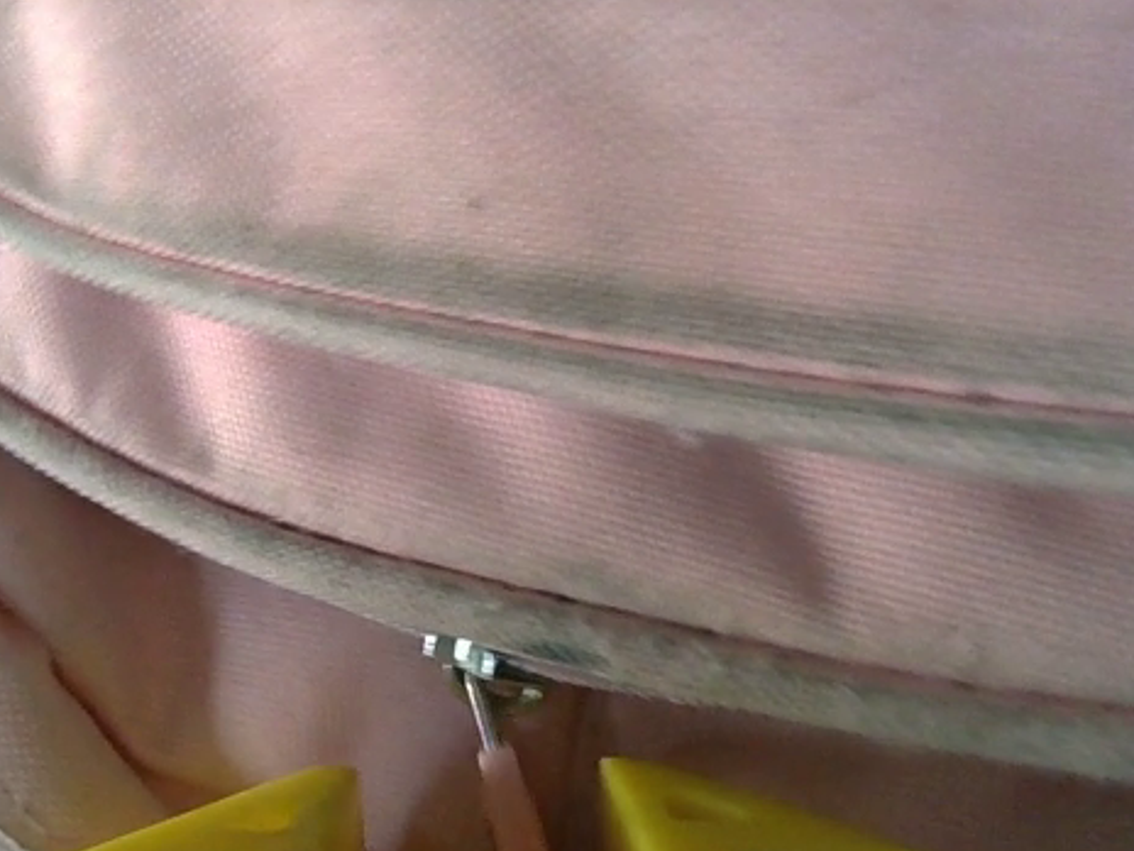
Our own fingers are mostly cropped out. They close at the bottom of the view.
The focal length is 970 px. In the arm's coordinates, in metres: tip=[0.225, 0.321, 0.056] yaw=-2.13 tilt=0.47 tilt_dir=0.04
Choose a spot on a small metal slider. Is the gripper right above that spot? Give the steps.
Small metal slider: pixel (487, 663)
Where the gripper would land: (480, 805)
Error right in the picture ≈ 0.001 m
Error up in the picture ≈ 0.015 m
Picture right, in the arm's axes = (cos(yaw), sin(yaw)) = (cos(-2.13), sin(-2.13)) = (-0.531, -0.848)
Picture up, in the arm's axes = (-sin(yaw), cos(yaw)) = (0.848, -0.531)
Move = error right · picture right + error up · picture up = 0.001 · (-0.531, -0.848) + 0.015 · (0.848, -0.531) = (0.012, -0.009) m
Target = tip + move = (0.225, 0.321) + (0.012, -0.009) = (0.237, 0.312) m
Length of the move = √(0.012² + (-0.009)²) = 0.015 m
Lined up (within 0.02 m)? 0.015 < 0.02, so yes
